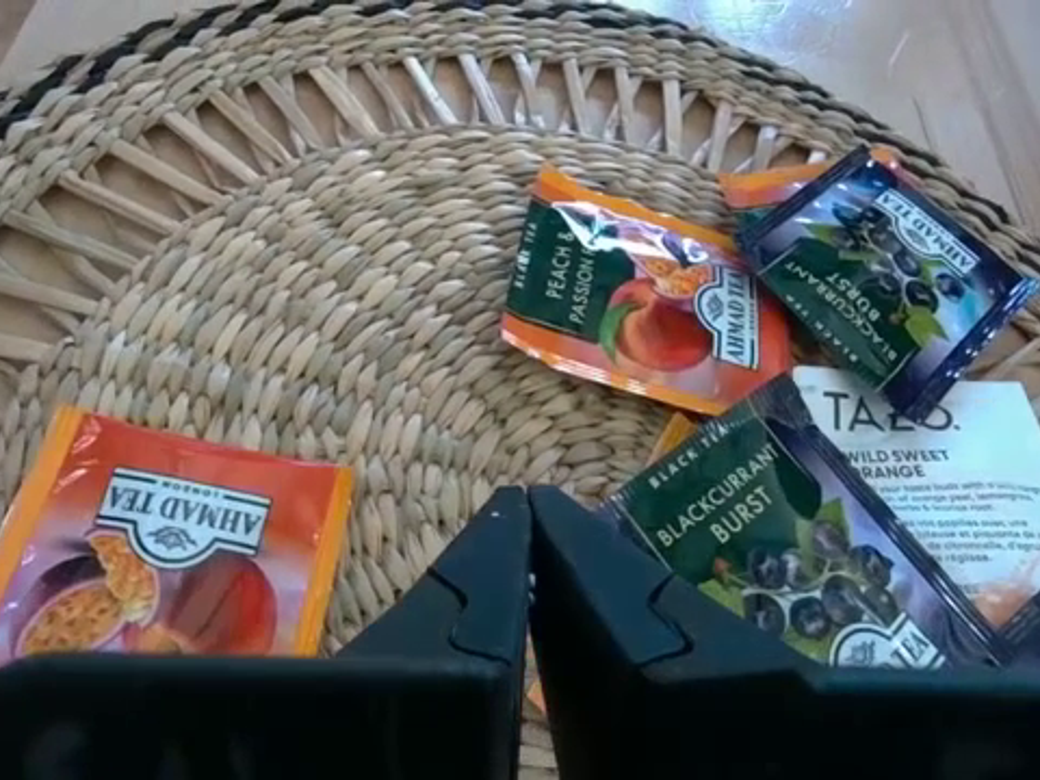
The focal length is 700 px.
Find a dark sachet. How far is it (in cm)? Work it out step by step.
Position in the image: (893, 282)
Edges: (794, 196), (976, 356)
Apparent size = √((976 − 794)² + (356 − 196)²) = 242 px
Physical size ≈ 6.4 cm
Depth = focal length × physical size ÷ apparent size = 700 × 6.4 ÷ 242 = 18.5 cm
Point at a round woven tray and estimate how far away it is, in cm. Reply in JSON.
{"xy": [185, 245], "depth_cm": 17.4}
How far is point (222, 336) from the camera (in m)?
0.162
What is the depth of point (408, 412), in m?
0.160
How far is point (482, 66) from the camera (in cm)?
22.3
